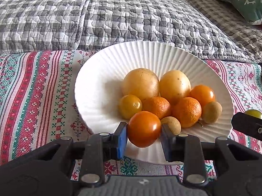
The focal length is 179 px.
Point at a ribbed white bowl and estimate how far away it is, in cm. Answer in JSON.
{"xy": [101, 75], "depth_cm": 24.3}
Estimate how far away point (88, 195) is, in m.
0.05
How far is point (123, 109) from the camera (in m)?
0.20
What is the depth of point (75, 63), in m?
0.27
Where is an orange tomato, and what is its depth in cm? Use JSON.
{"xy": [143, 128], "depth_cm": 14.2}
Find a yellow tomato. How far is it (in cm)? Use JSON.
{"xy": [130, 107], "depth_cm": 20.0}
